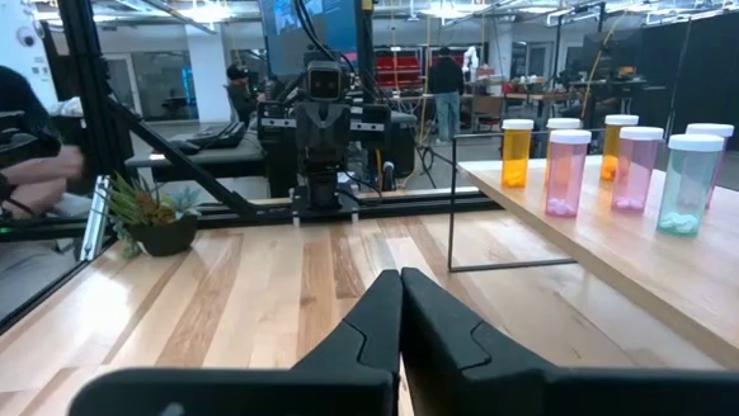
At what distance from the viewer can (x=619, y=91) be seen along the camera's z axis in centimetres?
455.1

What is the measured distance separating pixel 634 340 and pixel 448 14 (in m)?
4.484

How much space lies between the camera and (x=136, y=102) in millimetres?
4159

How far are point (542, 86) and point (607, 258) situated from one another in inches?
191.07

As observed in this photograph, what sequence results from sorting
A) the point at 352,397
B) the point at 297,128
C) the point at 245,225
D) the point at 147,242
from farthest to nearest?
the point at 245,225, the point at 147,242, the point at 297,128, the point at 352,397

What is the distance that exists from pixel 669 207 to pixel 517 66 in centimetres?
471.7

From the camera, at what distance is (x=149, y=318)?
45.9 centimetres

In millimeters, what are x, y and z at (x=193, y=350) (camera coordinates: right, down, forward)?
(-175, 142, 401)

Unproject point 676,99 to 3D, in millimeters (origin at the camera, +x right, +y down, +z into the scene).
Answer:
(3572, -1265, 4855)

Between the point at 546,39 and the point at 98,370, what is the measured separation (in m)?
5.034

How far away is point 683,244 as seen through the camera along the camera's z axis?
0.849 ft

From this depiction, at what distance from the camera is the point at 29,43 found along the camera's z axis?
354.4 centimetres

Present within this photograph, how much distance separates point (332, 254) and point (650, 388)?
0.593m

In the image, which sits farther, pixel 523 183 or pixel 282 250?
pixel 282 250

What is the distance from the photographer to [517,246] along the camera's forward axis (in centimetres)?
62.8

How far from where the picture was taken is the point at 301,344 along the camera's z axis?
40.9 cm

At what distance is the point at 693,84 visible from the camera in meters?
4.706

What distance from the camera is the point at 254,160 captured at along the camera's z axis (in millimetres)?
1129

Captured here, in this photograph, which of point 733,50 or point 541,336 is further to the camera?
point 733,50

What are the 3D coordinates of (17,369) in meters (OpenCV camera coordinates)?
(-0.336, 0.154, 0.379)

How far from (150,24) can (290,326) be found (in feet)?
14.954

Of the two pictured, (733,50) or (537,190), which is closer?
(537,190)

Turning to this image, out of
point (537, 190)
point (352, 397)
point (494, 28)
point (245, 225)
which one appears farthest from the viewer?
point (494, 28)
